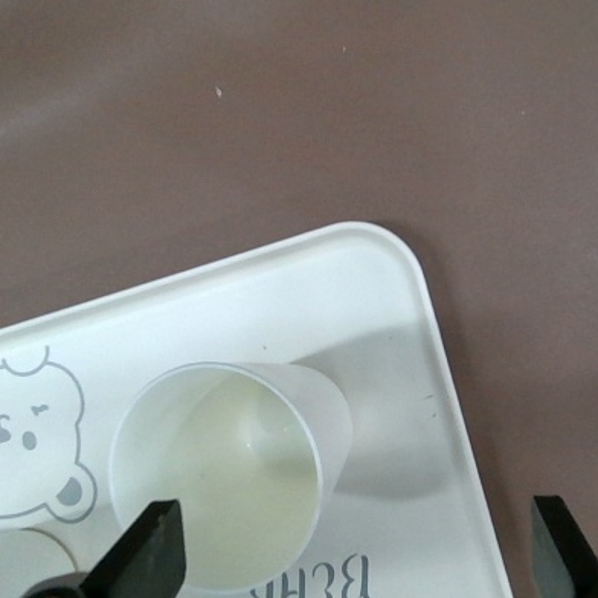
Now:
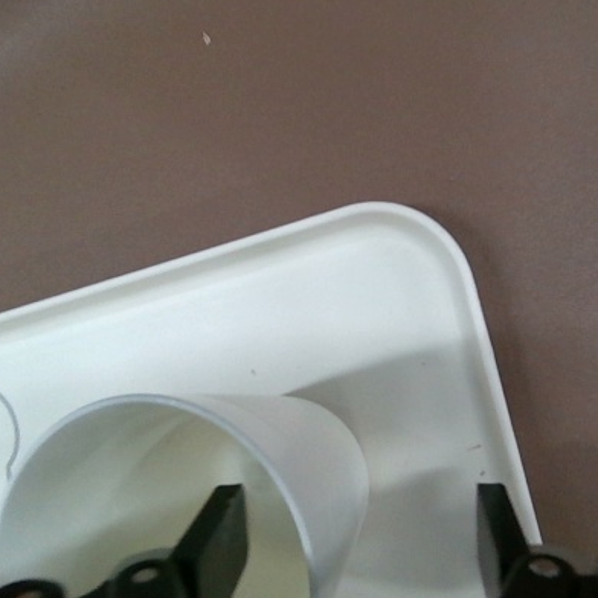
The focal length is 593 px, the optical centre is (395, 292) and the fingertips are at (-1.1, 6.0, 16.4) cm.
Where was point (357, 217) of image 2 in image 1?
[336, 233]
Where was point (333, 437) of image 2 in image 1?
[326, 391]
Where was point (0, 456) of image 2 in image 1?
[70, 417]
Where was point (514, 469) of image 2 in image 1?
[455, 412]
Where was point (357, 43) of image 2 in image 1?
[336, 97]
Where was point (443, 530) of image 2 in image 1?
[407, 456]
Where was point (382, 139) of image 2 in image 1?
[355, 172]
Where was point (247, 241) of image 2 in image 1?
[254, 252]
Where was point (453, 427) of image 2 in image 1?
[413, 383]
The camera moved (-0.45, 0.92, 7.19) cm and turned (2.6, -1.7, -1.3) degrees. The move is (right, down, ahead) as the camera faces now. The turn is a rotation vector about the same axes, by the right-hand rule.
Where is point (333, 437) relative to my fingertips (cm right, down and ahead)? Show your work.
In image 1: (326, 391)
Lens distortion: small
With the camera's turn undone = (326, 391) rotated by (-2.6, 1.7, 1.3) degrees = (341, 417)
Shift in y = 417 − 437 = -20 px
Pixels from centre = 417 − 292 = 125 px
Depth = (focal length × move down − pixels from centre × move ahead) / shift = (593 × 0.92 − 125 × 7.19) / (-20) = (545.56 − 898.75) / (-20) = -353.19 / (-20) = 17.7 cm
Right of the camera = (x − centre x) × depth / focal length = (333 − 395) × 17.7 / 593 = -1.9 cm
Down from the camera = (y − centre y) × depth / focal length = (437 − 292) × 17.7 / 593 = 4.3 cm
From the fingertips = (right, down, depth) − fingertips = (-1.9, 4.3, 17.7) − (-1.1, 6.0, 16.4) = (-0.8, -1.7, 1.3) cm
Would the fingertips close on that exact spot? maybe
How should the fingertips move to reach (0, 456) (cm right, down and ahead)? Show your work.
In image 1: (70, 417)
Lens distortion: small
With the camera's turn undone = (70, 417) rotated by (-2.6, 1.7, 1.3) degrees = (86, 436)
Shift in x = 86 − 0 = 86 px
Pixels from centre = 86 − 395 = -309 px
Depth = (focal length × move right − pixels from centre × move ahead) / shift = (593 × (-0.45) − (-309) × 7.19) / 86 = (-266.85 − (-2221.71)) / 86 = 1954.86 / 86 = 22.7 cm
Right of the camera ≈ -15.3 cm
Down from the camera ≈ 6.4 cm
From the fingertips = (right, down, depth) − fingertips = (-15.3, 6.4, 22.7) − (-1.1, 6.0, 16.4) = (-14.2, 0.4, 6.3) cm
Would the fingertips close on that exact spot? no
